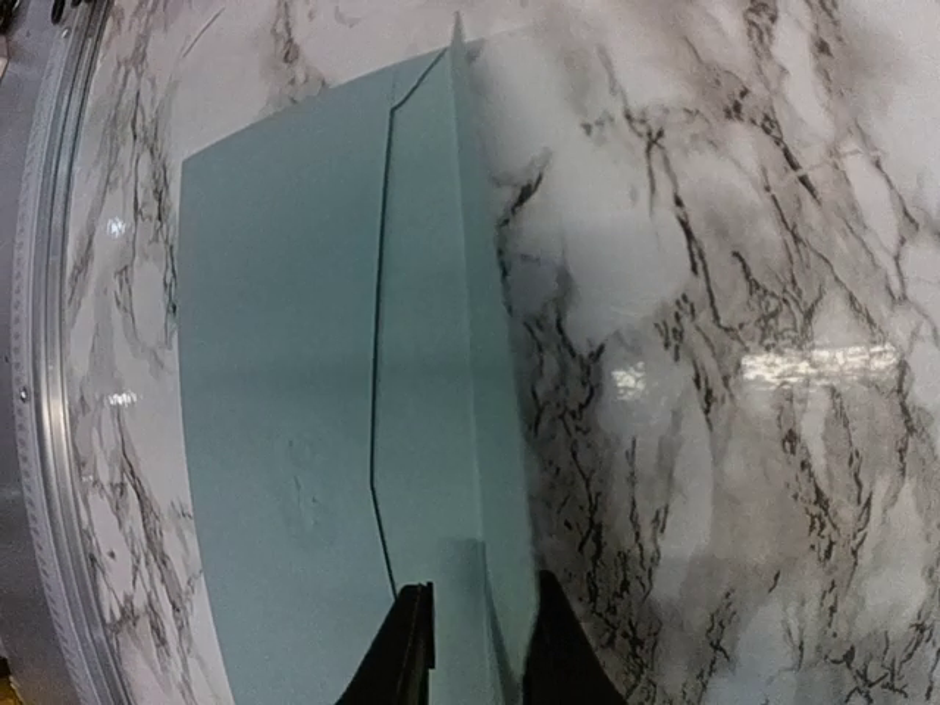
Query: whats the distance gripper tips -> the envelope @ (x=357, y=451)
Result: 5 cm.
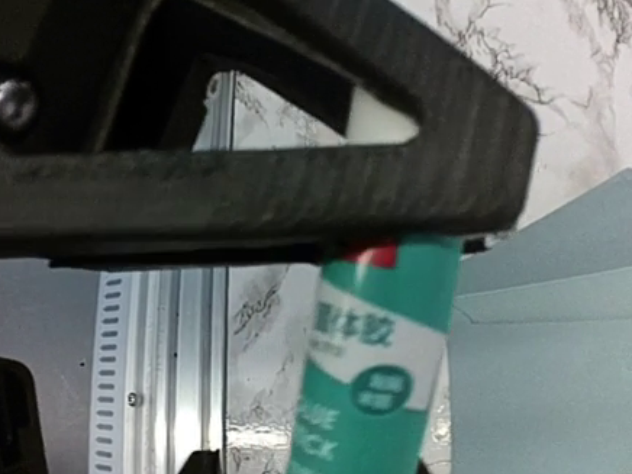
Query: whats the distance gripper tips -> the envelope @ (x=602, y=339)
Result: 21 cm.
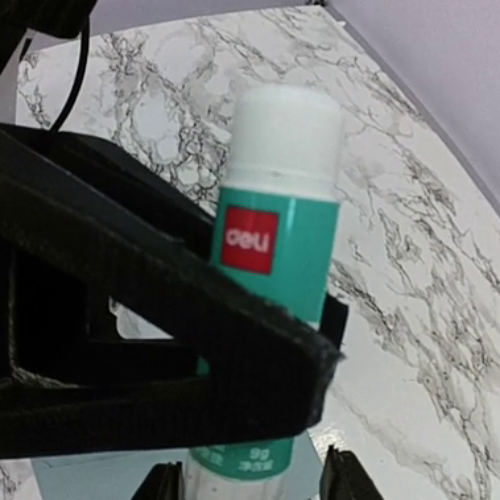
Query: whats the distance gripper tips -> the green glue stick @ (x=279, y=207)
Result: 7 cm.
